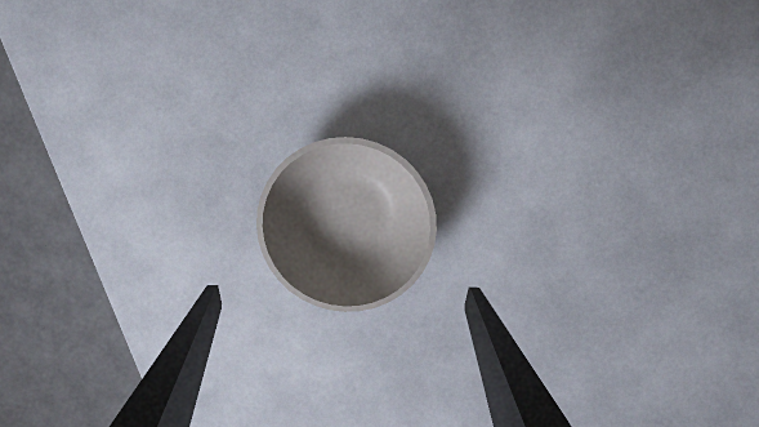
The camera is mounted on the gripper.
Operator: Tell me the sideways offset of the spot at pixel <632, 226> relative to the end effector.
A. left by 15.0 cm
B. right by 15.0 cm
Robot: B
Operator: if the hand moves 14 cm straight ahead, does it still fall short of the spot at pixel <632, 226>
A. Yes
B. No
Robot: B
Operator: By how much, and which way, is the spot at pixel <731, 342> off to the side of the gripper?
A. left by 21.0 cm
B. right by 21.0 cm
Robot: B
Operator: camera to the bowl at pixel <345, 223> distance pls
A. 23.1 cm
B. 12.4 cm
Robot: A
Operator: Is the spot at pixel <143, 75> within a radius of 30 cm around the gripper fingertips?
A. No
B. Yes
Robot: B
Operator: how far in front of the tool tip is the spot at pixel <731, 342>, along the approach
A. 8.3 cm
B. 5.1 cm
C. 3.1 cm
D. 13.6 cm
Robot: B
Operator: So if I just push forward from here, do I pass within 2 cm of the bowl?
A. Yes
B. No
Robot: B
